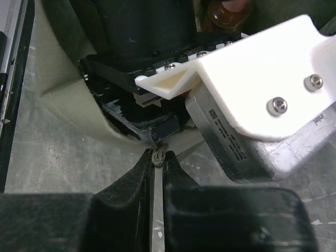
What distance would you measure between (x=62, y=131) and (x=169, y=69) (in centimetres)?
35.0

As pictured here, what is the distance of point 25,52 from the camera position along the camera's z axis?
43.3 centimetres

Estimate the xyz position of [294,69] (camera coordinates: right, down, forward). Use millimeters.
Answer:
(43, -19, 75)

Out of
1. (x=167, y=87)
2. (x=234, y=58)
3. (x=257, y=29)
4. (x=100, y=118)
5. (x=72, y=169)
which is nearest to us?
(x=234, y=58)

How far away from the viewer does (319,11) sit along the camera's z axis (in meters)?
0.237

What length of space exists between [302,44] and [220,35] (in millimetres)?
69

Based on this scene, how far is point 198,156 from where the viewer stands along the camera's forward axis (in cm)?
41.0

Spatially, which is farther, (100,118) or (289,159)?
(100,118)

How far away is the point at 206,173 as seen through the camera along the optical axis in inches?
15.87

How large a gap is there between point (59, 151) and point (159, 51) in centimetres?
33.3

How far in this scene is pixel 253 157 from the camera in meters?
0.079

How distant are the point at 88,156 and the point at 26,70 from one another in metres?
0.204

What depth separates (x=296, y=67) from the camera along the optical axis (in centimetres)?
7.5

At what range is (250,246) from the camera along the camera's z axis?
0.096ft

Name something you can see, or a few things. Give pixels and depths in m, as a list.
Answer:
- orange bottle (229,11): 0.284 m
- grey housing (234,145): 0.085 m

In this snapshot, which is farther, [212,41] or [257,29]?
[257,29]

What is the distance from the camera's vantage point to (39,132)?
1.290 ft

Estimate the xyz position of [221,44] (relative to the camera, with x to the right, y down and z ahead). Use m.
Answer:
(0.031, -0.047, 0.129)
